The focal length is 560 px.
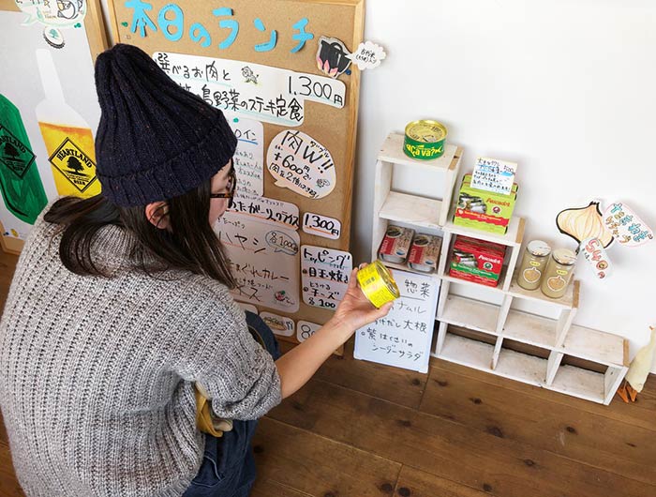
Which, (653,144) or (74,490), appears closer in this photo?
(74,490)

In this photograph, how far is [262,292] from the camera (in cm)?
190

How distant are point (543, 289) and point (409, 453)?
608 mm

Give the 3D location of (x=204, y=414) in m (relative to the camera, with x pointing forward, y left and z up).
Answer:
(1.20, 0.27, -0.36)

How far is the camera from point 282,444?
5.39 ft

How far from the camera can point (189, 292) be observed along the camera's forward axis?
992mm

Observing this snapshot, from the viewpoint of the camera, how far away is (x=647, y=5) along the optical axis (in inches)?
45.3

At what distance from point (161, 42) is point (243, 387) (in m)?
0.99

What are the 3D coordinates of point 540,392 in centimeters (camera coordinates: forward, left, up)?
(179, -68, -46)

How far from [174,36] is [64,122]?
610 millimetres

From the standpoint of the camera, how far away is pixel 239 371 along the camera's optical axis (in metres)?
1.07

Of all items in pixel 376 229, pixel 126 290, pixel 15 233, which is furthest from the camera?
pixel 15 233

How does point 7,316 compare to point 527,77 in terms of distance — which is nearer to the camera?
point 7,316

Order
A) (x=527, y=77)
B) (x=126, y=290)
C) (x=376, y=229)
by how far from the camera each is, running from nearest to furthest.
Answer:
(x=126, y=290), (x=527, y=77), (x=376, y=229)

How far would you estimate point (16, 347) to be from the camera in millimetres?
1009

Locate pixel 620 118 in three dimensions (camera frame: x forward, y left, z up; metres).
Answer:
(1.31, -0.69, 0.31)

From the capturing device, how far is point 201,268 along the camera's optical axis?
3.51 ft

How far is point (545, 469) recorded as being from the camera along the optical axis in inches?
62.2

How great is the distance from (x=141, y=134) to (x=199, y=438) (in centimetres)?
67

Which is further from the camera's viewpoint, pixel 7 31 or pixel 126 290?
pixel 7 31

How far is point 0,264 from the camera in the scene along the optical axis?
7.48 feet

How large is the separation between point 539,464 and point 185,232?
1219 millimetres

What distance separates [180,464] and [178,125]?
2.26ft
